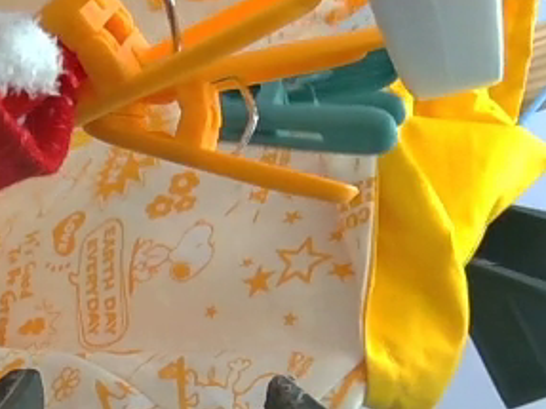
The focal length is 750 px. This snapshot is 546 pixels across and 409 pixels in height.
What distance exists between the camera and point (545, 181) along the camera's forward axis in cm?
99.8

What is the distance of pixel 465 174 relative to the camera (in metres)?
0.335

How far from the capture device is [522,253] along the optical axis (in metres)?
0.465

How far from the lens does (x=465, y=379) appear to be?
0.944 meters

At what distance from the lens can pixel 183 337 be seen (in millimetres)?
313

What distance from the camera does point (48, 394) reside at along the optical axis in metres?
0.295

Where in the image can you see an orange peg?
(215, 46)

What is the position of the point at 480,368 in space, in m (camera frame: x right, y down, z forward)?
(0.252, 0.202, 0.944)

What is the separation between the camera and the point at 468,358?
951 mm

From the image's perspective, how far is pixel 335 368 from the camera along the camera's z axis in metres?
0.283

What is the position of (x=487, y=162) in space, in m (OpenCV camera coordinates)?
(0.090, -0.017, 0.339)
